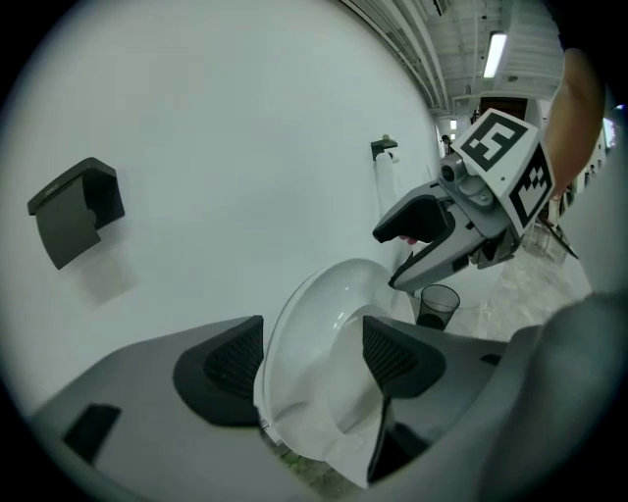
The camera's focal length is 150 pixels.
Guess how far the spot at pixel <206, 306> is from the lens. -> approx. 30.9 cm
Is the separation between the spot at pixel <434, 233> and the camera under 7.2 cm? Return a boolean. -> false
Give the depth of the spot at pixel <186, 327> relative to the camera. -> approx. 27.8 cm
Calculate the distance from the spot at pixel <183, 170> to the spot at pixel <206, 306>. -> approx. 32.3 cm
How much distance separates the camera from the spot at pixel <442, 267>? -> approx. 10.2 cm
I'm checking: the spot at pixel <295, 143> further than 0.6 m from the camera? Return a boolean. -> false
